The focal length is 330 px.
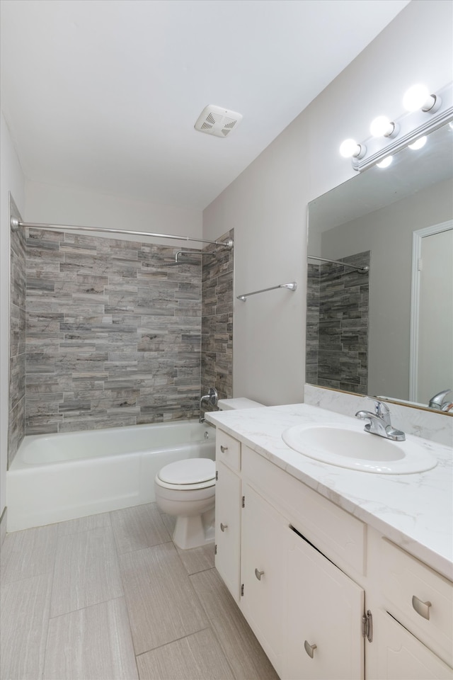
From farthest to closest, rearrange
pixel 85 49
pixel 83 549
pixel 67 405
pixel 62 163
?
pixel 67 405, pixel 62 163, pixel 83 549, pixel 85 49

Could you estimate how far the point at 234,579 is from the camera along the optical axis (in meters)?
1.36

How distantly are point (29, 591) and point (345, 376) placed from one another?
6.01ft

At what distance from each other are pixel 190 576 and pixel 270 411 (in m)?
0.95

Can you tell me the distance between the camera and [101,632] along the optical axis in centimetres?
136

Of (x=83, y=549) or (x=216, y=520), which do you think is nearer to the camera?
(x=216, y=520)

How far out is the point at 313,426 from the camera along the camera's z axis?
4.40 ft

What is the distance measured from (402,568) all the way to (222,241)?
2676 millimetres

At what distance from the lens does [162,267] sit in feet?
10.8

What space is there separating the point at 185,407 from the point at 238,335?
1.18m

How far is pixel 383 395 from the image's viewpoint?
4.56 ft

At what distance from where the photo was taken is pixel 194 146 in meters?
2.25

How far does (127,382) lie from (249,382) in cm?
132

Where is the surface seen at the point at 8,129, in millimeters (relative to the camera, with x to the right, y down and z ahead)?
(-1361, -1317, 2076)

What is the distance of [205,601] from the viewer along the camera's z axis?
60.0 inches

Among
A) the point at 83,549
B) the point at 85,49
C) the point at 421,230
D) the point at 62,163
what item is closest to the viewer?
the point at 421,230

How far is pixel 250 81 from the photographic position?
1659mm

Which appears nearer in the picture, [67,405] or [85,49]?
[85,49]

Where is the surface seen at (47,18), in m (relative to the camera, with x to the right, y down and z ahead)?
(-0.73, -1.31, 1.35)

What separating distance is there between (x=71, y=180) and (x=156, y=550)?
283 cm

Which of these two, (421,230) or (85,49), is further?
(85,49)

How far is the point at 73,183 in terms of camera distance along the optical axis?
284 cm

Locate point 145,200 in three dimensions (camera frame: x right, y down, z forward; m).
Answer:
(-0.77, -1.33, 3.15)
